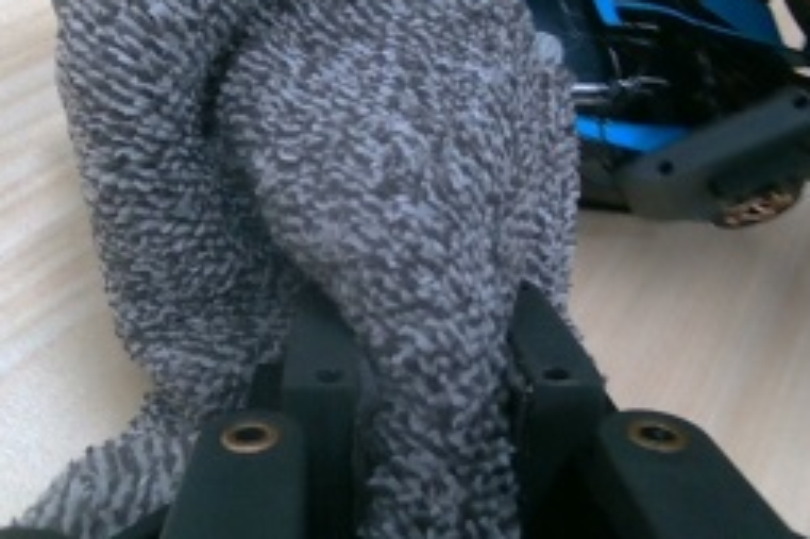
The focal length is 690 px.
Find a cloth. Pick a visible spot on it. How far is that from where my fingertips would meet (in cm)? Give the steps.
Where the fingertips would meet: pixel (406, 330), depth ~ 11.4 cm
Cloth: pixel (342, 189), depth ~ 8.3 cm
Forward = object depth - fingertip depth = 8.3 - 11.4 = -3.1 cm
Right of the fingertips ~ -1.0 cm
Down from the fingertips ~ -1.9 cm
Straight-line distance = sqrt(forward**2 + right**2 + down**2) = sqrt((-3.1)**2 + (-1.0)**2 + (-1.9)**2) = 3.8 cm
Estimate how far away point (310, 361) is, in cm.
7.8
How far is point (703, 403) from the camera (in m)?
0.18
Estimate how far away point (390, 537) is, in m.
0.07
